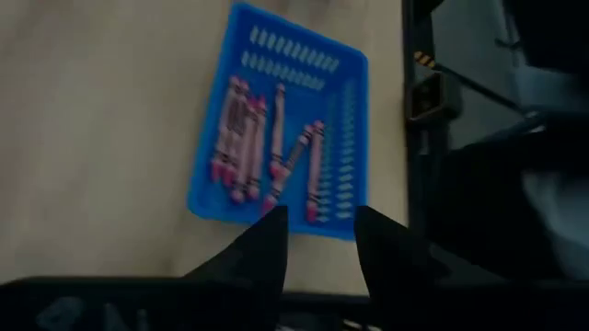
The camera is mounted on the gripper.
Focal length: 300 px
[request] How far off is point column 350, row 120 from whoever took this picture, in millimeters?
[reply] 237mm
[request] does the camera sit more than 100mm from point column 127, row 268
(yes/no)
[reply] yes
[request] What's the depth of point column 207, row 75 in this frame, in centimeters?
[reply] 24.6cm
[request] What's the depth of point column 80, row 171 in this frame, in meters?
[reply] 0.190m
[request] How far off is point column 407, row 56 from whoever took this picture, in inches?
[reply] 14.1in
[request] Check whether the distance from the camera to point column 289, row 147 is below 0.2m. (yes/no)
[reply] no
